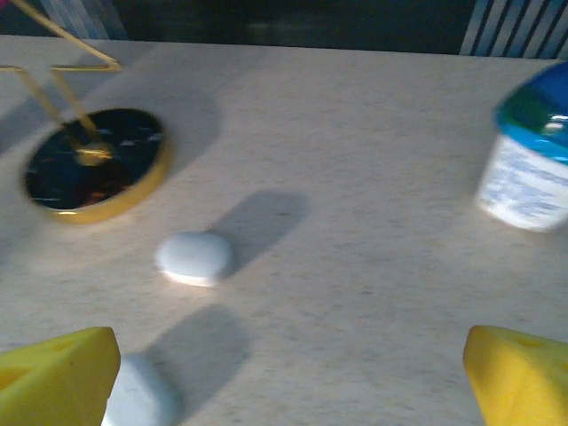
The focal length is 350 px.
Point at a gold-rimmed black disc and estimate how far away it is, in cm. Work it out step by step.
Location: (77, 193)
Edge pixels: (28, 195), (165, 138)
Span in the image = sqrt((165 - 28)^2 + (195 - 138)^2) = 148 px
Real span ≈ 14.3 cm
Depth = focal length * real span / span in the image = 350 * 14.3 / 148 = 33.8 cm
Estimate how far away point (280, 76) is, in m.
0.451
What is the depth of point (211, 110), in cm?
42.3
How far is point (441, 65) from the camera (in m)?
0.436
